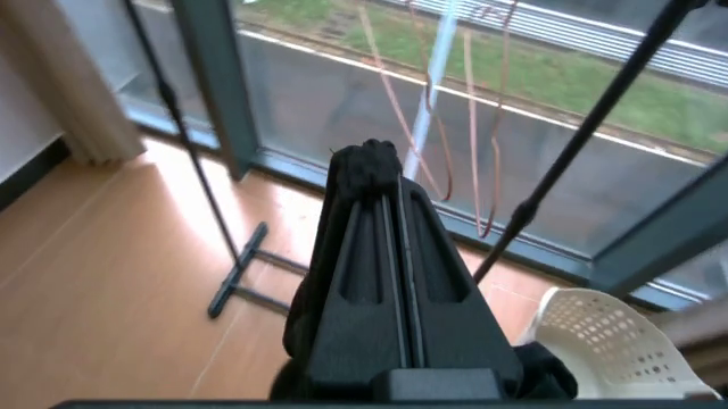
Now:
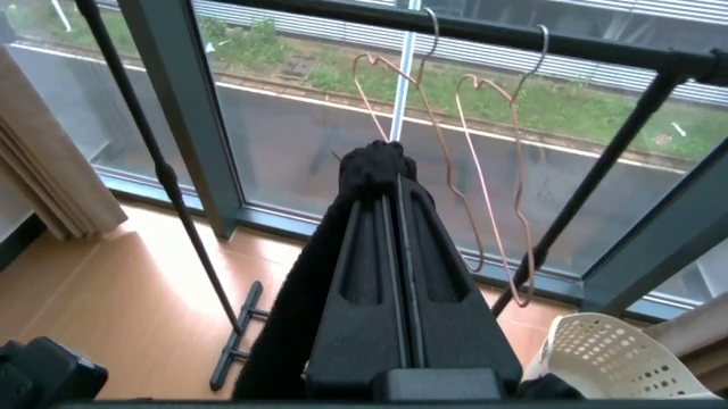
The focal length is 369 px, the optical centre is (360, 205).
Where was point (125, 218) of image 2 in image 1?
[145, 149]
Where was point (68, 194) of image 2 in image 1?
[92, 119]
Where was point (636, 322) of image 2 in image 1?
[640, 308]
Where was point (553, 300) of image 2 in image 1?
[559, 278]
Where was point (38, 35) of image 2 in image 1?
out of view
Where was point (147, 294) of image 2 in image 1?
[159, 223]
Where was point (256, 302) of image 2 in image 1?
[260, 243]
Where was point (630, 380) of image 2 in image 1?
[623, 362]
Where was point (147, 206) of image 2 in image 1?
[167, 141]
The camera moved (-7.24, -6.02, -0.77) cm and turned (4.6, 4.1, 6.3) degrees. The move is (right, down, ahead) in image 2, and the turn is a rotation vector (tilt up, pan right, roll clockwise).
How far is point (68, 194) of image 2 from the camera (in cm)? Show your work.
Same point in image 1: (92, 119)
Lens distortion: small
With the camera's turn undone = (92, 119) rotated by (-4.6, -4.1, -6.3) degrees = (46, 178)
Parallax in x = 46 - 68 = -22 px
Pixels from centre = 46 - 360 = -314 px
Depth = (focal length * move right - pixels from centre * move ahead) / parallax = (369 * (-7.24) - (-314) * (-0.77)) / (-22) = (-2671.56 - 241.78) / (-22) = -2913.34 / (-22) = 132.4 cm
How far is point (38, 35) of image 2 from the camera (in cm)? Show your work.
Same point in image 1: out of view, so can't triangulate
Estimated depth: about 120.3 cm
